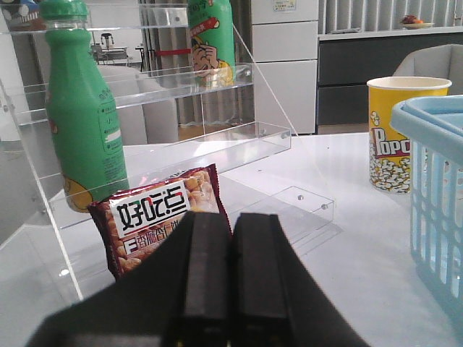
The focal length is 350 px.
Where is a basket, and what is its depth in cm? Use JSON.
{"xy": [430, 119], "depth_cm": 31.1}
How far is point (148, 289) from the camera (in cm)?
7.4
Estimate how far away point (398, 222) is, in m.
0.510
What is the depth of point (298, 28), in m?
3.114
